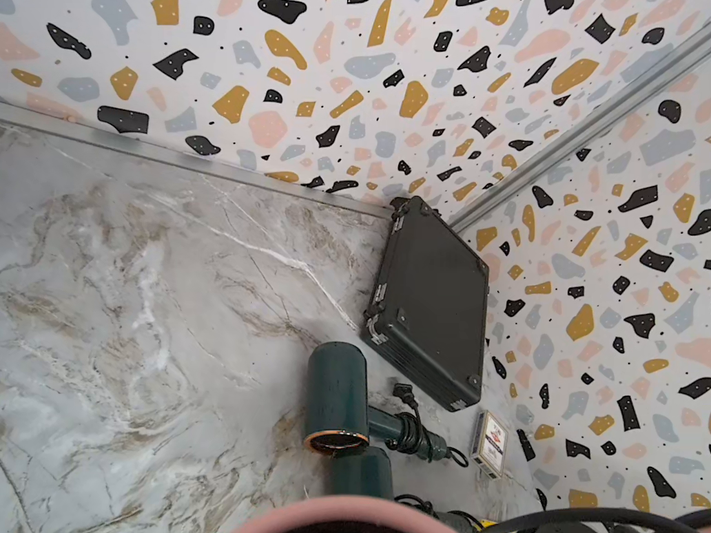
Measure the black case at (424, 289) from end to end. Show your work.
Actual size ≈ 29.7 cm
Endpoints: (419, 388), (430, 207)
Size in pixels = sqrt((430 - 419)^2 + (388 - 207)^2) = 181 px
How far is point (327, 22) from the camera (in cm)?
49.2
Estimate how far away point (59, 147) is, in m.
0.479
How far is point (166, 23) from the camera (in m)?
0.445
